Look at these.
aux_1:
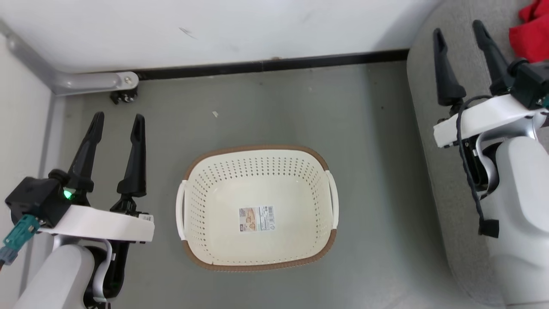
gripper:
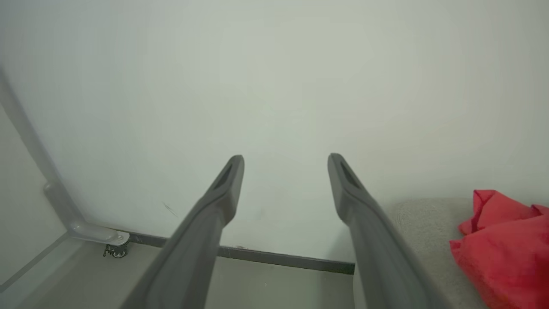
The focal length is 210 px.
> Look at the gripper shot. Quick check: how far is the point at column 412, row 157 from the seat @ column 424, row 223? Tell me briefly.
12.9 cm or so.
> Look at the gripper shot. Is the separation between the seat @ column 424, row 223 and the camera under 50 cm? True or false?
true
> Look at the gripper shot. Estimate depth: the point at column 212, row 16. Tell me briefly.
33.7 cm.
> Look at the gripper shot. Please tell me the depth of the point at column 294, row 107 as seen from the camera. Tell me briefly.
Looks like 38.5 cm.
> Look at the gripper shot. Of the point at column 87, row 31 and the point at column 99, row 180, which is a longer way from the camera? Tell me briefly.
the point at column 99, row 180
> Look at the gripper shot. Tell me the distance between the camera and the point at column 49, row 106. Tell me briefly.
Around 49.0 cm.
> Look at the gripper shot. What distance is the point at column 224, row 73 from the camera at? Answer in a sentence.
That's 37.9 cm.
